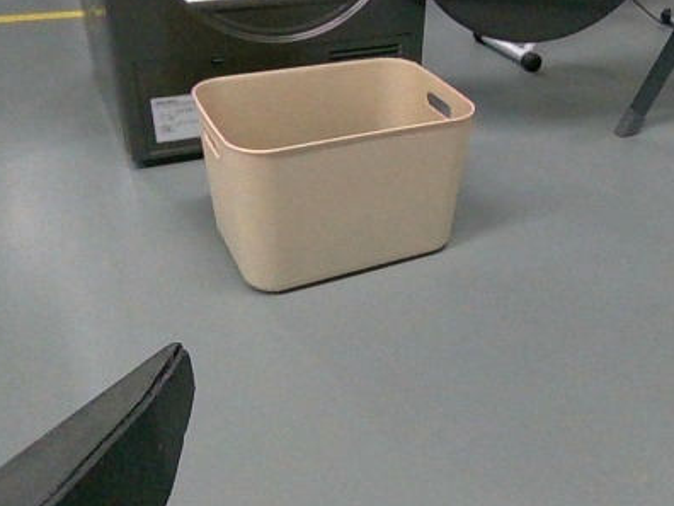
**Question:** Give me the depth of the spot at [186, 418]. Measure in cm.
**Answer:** 10.4 centimetres.

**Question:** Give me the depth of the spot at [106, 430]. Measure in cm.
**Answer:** 8.1 centimetres.

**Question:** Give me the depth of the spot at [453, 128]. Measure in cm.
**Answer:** 93.6 centimetres.

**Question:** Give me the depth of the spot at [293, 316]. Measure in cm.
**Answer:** 95.5 centimetres.

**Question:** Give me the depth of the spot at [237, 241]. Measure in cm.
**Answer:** 97.3 centimetres.

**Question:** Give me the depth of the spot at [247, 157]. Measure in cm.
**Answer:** 87.1 centimetres.

